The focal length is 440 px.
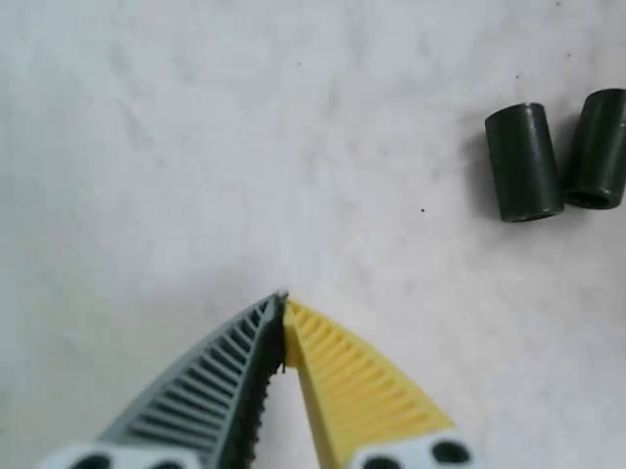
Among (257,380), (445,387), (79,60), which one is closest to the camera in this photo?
(257,380)

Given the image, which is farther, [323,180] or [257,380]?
[323,180]

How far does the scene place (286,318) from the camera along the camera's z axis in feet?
0.386

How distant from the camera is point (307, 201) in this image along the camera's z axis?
149mm

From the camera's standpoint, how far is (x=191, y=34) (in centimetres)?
16.3

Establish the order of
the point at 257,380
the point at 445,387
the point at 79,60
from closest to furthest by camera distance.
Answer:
1. the point at 257,380
2. the point at 445,387
3. the point at 79,60

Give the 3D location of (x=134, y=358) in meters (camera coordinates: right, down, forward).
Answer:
(-0.059, 0.040, 0.145)

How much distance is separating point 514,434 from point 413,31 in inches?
5.33

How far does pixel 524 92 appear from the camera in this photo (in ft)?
0.488

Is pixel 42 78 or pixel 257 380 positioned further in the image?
pixel 42 78

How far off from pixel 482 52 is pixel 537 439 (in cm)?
12.6

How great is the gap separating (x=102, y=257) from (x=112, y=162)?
34mm

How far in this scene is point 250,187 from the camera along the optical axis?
0.497ft

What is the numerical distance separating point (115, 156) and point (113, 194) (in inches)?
0.55

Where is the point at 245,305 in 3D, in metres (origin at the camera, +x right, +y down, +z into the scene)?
(-0.023, 0.022, 0.145)

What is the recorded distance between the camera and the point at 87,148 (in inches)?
6.28

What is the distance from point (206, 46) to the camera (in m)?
0.162

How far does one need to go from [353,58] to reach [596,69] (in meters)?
0.081

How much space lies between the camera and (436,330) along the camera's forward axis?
0.455 ft

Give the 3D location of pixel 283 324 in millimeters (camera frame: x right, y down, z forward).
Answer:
(-8, 24, 118)

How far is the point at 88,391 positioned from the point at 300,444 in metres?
0.071

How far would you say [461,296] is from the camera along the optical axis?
140 mm
